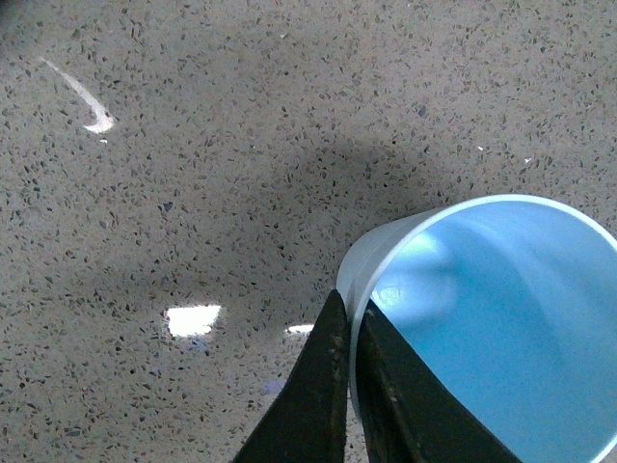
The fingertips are 6.9 centimeters off the counter.
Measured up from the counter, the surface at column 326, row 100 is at 0.0 centimeters.
